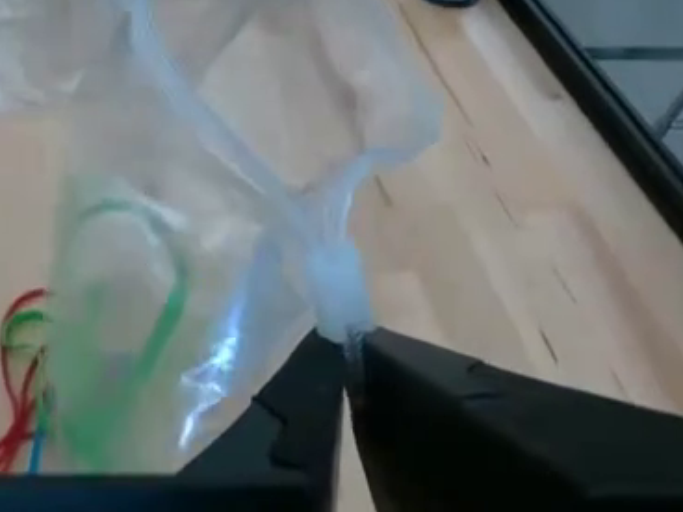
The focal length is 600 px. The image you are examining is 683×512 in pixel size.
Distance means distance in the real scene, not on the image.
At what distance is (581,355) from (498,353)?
0.05 meters

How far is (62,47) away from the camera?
0.39 m

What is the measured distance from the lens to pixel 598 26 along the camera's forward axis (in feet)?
6.91

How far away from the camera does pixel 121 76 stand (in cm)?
38.0

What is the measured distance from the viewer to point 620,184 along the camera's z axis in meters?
0.42

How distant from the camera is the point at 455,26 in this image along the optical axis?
50.2 cm

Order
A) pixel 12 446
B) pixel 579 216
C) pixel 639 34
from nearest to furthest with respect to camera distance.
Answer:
pixel 12 446 → pixel 579 216 → pixel 639 34

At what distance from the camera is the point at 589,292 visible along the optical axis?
0.35 metres

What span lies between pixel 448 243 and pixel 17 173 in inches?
9.71

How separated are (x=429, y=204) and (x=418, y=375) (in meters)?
0.30

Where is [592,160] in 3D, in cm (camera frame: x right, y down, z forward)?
(17.2, -6.6, 42.9)

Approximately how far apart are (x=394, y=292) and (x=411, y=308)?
0.50 inches

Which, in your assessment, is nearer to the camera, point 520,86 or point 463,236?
point 463,236

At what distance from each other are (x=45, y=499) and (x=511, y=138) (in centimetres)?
42.6

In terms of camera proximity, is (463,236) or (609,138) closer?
(463,236)

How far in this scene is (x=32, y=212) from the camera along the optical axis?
0.30 m

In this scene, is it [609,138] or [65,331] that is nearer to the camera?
[65,331]

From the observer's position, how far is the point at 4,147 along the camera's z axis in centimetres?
32.6

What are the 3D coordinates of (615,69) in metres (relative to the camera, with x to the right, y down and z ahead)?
(0.849, -0.584, 1.949)

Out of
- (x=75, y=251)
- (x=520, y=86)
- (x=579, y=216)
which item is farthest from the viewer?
(x=520, y=86)

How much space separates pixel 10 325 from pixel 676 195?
0.40 m

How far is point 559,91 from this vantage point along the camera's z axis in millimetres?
473

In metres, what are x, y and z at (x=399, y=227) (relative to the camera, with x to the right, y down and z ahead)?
(0.033, -0.017, 0.354)
